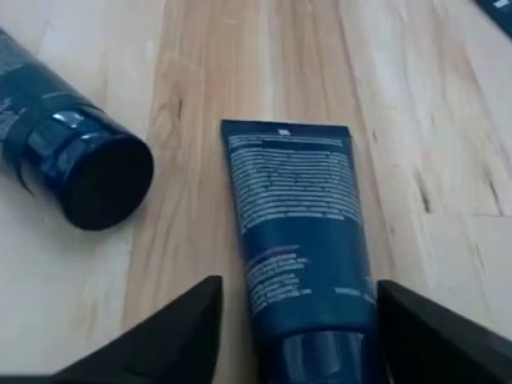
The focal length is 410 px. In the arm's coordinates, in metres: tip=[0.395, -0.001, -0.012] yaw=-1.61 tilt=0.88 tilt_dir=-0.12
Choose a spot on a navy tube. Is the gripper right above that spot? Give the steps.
Navy tube: pixel (299, 259)
Where the gripper would land: (300, 295)
Gap right in the picture ≈ -0.003 m
Gap up in the picture ≈ 0.003 m
Picture right, in the arm's axes = (cos(yaw), sin(yaw)) = (cos(-1.61), sin(-1.61)) = (-0.039, -0.999)
Picture up, in the arm's axes = (-sin(yaw), cos(yaw)) = (0.999, -0.039)
Move = gap right × picture right + gap up × picture up = -0.003 × (-0.039, -0.999) + 0.003 × (0.999, -0.039) = (0.003, 0.003) m
New position = tip + move = (0.395, -0.001) + (0.003, 0.003) = (0.398, 0.002) m
Distance to move = √(0.003² + 0.003²) = 0.004 m
Lined up (within 0.02 m)? 0.004 < 0.02, so yes
